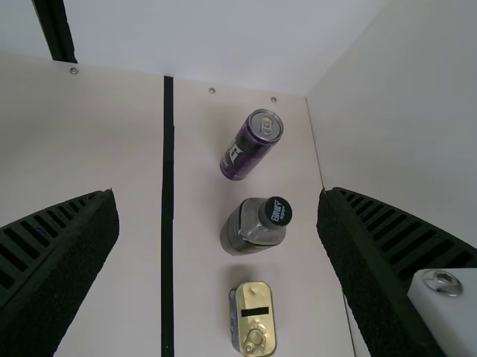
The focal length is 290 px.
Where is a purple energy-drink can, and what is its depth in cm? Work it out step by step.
Pixel: (261, 132)
Opposite edges: (237, 133), (263, 156)
Size in pixels = √((263 − 237)² + (156 − 133)²) = 35 px
Physical size ≈ 5.2 cm
Depth = focal length × physical size / size in pixels = 290 × 5.2 / 35 = 43.1 cm
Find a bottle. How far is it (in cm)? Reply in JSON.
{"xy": [254, 228], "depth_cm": 37.9}
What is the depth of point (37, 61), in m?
0.51
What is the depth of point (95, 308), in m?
0.40
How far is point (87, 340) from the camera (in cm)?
38.3
